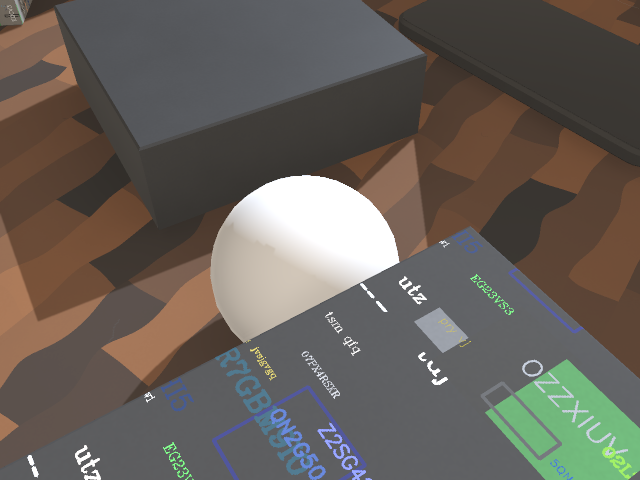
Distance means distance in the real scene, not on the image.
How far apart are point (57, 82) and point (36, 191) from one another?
0.249ft

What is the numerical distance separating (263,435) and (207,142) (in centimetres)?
16.0

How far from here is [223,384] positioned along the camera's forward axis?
0.106m

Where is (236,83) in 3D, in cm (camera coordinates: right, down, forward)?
(-3.1, -5.8, 25.7)

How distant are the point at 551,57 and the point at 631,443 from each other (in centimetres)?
26.1

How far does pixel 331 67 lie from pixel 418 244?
7.5 centimetres

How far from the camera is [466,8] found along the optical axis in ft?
1.167

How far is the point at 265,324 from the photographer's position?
0.188 meters

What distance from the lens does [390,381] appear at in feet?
0.349

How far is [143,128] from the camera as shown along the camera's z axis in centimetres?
23.9

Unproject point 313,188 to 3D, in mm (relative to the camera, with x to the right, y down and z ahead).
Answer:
(-2, -14, 194)

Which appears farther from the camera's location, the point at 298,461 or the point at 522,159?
the point at 522,159

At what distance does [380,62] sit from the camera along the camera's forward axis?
26.6 centimetres

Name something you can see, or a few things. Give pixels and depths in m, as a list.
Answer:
- ball (295,251): 0.182 m

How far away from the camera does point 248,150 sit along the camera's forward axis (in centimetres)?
25.6

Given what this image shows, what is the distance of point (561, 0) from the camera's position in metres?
0.377

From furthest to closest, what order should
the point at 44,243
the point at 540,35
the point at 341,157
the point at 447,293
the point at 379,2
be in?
the point at 379,2, the point at 540,35, the point at 341,157, the point at 44,243, the point at 447,293

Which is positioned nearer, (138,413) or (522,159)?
(138,413)
